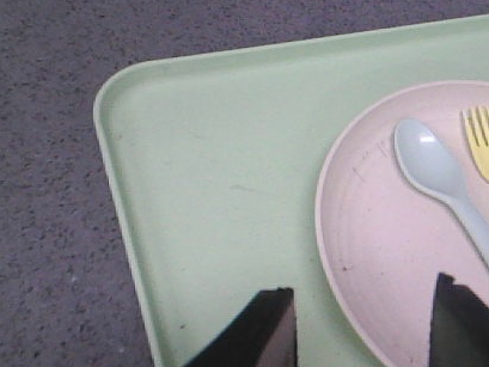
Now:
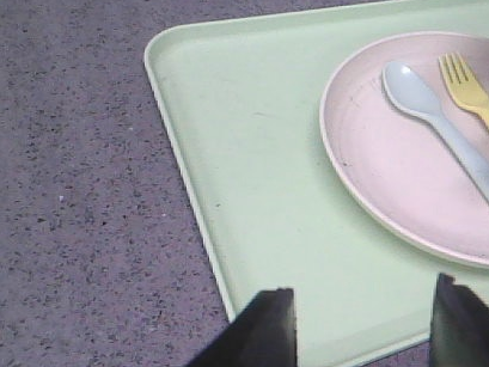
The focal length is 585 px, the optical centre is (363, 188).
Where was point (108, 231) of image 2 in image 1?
[41, 366]
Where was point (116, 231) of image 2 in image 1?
[52, 366]
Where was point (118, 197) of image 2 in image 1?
[56, 315]
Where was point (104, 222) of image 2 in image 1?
[37, 353]
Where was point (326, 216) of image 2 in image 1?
[319, 340]
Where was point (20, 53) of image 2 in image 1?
out of view
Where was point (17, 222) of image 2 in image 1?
out of view
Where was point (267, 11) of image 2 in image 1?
[254, 33]
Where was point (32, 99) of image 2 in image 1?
out of view
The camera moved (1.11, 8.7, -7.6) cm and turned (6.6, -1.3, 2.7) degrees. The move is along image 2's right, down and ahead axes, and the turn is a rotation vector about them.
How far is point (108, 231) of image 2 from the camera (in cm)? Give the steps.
In image 1: (41, 366)
Lens distortion: small
Without the rotation = (41, 366) rotated by (-6.6, 1.3, -2.7) degrees = (55, 455)
Disparity in y = 455 - 231 = 224 px
Pixels from centre = 455 - 188 = 267 px
Depth = (focal length × move down - pixels from centre × move ahead) / disparity = (585 × 8.7 - 267 × (-7.6)) / 224 = (5089.5 - (-2029.2)) / 224 = 7118.7 / 224 = 31.8 cm
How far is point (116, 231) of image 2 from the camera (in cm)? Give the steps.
In image 1: (52, 366)
Lens distortion: small
Without the rotation = (52, 366) rotated by (-6.6, 1.3, -2.7) degrees = (66, 455)
Disparity in y = 455 - 231 = 224 px
Pixels from centre = 455 - 188 = 267 px
Depth = (focal length × move down - pixels from centre × move ahead) / disparity = (585 × 8.7 - 267 × (-7.6)) / 224 = (5089.5 - (-2029.2)) / 224 = 7118.7 / 224 = 31.8 cm
